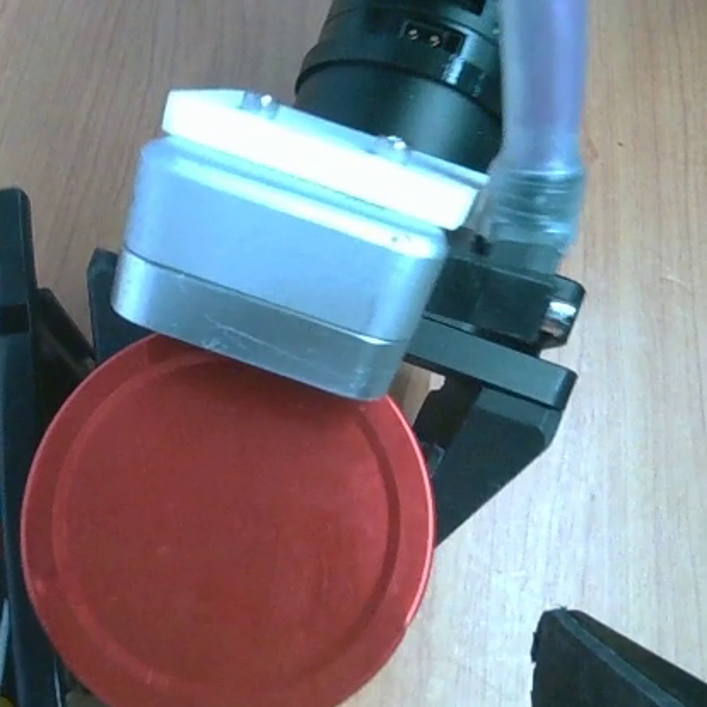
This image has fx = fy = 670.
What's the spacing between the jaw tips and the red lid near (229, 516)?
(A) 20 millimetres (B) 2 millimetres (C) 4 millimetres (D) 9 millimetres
A
